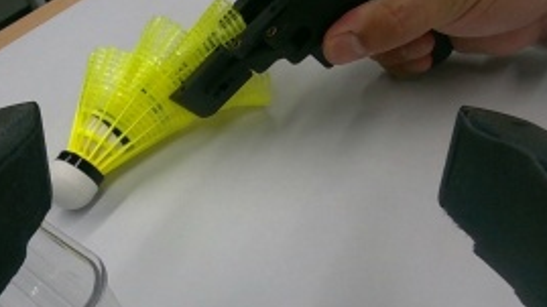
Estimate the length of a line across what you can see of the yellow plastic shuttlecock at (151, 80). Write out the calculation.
True span ~ 11.0 cm
Opposite edges: (68, 144), (238, 15)
Span in the image = sqrt((238 - 68)**2 + (144 - 15)**2) = 213 px
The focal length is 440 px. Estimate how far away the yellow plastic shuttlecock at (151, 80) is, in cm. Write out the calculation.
Depth = focal length * true span / span in the image = 440 * 11.0 / 213 = 22.7 cm
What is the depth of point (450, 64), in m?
0.266
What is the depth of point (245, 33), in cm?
21.3
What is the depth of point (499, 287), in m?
0.160
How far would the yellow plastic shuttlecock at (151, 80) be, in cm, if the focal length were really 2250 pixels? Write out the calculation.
Depth = focal length * true span / span in the image = 2250 * 11.0 / 213 = 116.2 cm
